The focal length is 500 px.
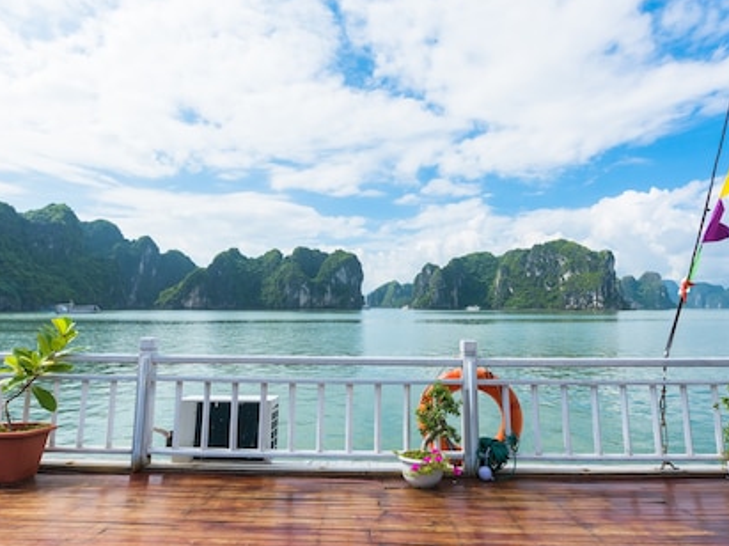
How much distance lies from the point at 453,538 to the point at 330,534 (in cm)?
64

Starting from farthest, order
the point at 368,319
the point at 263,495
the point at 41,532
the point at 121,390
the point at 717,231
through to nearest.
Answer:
the point at 368,319 → the point at 121,390 → the point at 717,231 → the point at 263,495 → the point at 41,532

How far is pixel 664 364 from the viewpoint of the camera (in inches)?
150

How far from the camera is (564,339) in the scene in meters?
34.7

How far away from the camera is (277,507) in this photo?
310cm

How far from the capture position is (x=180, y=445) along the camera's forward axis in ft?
13.4

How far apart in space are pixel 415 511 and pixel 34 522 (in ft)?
7.08

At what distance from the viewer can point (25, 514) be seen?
2.94m

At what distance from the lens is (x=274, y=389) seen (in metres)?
17.2

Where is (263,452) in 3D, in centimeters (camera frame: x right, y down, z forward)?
(-74, 133, 373)

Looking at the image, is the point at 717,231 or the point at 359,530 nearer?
the point at 359,530

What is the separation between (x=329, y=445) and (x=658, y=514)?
24.7ft

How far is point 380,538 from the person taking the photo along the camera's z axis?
8.67ft

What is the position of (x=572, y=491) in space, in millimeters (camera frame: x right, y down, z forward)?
(1405, 1482, 3426)

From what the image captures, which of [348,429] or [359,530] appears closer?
[359,530]

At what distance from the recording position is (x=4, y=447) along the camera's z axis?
3458 millimetres

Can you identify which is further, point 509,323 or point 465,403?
point 509,323

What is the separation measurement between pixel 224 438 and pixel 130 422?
332 inches

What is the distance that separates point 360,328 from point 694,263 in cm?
4483

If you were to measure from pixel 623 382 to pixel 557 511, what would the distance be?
3.56ft

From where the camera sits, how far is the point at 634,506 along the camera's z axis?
10.4ft

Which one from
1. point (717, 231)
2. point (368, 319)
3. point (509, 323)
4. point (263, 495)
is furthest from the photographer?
point (368, 319)

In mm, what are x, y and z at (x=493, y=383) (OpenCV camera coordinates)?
(961, 823, 3744)
